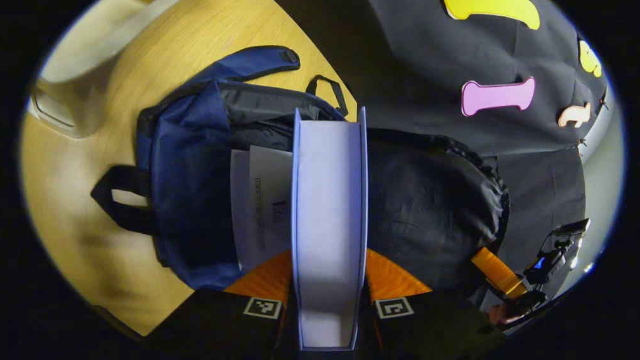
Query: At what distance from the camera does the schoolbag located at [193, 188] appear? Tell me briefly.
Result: Roughly 16.4 centimeters from the viewpoint.
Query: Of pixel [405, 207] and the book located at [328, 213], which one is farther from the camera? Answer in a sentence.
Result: It's pixel [405, 207].
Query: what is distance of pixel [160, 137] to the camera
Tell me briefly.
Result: 13.1 centimeters or so.
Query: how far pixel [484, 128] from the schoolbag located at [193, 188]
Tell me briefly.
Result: 82.2 centimeters
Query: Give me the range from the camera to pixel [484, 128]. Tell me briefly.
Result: 51.9 centimeters, roughly.
